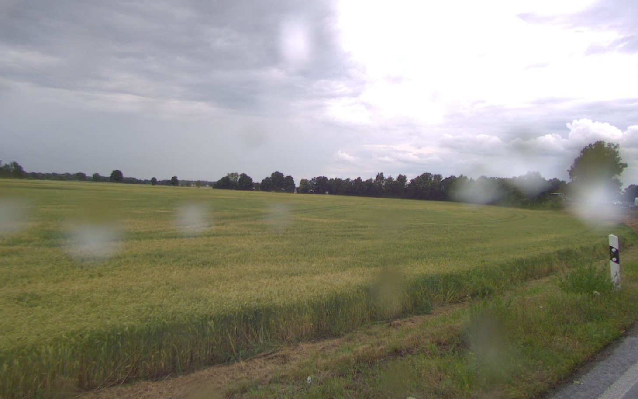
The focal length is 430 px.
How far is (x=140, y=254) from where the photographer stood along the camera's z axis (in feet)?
42.8

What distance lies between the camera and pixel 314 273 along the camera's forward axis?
11282 mm

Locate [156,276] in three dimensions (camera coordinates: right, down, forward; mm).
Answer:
(-3760, 1717, 9889)

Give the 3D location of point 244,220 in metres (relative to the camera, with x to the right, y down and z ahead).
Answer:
(-5.41, 1.48, 31.21)

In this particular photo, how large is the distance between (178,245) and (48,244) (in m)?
4.59

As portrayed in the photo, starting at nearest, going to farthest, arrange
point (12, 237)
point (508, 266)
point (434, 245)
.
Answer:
1. point (508, 266)
2. point (12, 237)
3. point (434, 245)

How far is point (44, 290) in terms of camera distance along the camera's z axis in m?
7.97

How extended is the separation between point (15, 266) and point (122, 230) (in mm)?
10402

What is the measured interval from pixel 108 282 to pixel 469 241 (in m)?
18.5

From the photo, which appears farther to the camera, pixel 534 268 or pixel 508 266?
pixel 534 268

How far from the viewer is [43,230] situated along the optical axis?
18812 millimetres

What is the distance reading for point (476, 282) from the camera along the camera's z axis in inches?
438

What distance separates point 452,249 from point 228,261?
9997 millimetres

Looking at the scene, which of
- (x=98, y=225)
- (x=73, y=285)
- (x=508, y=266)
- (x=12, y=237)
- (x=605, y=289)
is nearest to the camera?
(x=605, y=289)

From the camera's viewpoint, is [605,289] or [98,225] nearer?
[605,289]

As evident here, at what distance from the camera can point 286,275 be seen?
10.5 m

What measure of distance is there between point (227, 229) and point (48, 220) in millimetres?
10742

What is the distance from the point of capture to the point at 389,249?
17.3 metres

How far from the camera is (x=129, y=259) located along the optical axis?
1179 centimetres

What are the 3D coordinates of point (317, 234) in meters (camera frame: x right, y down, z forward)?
(-0.08, 1.77, 22.53)

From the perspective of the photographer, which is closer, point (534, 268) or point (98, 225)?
point (534, 268)

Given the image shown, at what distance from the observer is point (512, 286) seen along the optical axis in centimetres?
1200

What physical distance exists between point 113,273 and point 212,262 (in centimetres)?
285
